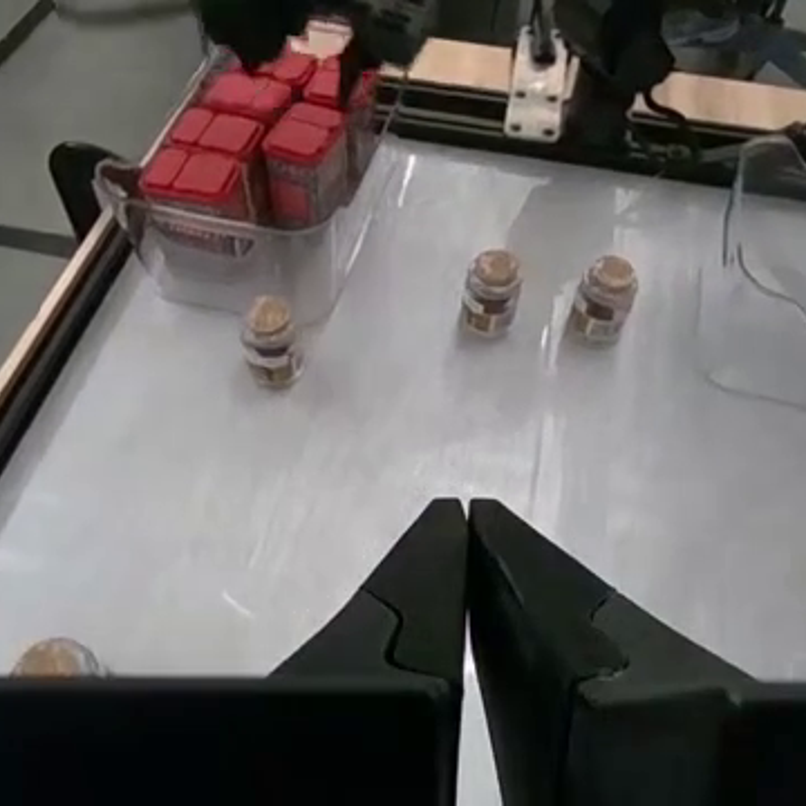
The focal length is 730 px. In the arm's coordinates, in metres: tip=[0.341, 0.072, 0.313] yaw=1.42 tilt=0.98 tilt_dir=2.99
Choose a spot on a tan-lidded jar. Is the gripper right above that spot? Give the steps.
Tan-lidded jar: pixel (495, 283)
Going straight down, the gripper lands: below the image
Error right in the image ≈ 0.055 m
Error up in the image ≈ 0.326 m
Image right, in the arm's axes = (cos(yaw), sin(yaw)) = (cos(1.42), sin(1.42)) = (0.150, 0.989)
Image up, in the arm's axes = (-sin(yaw), cos(yaw)) = (-0.989, 0.150)
Move = error right × image right + error up × image up = 0.055 × (0.150, 0.989) + 0.326 × (-0.989, 0.150) = (-0.314, 0.103) m
New position = tip + move = (0.341, 0.072) + (-0.314, 0.103) = (0.027, 0.175) m
Length of the move = √((-0.314)² + 0.103²) = 0.330 m
Lined up (within 0.02 m)? 0.330 ≥ 0.02, so no
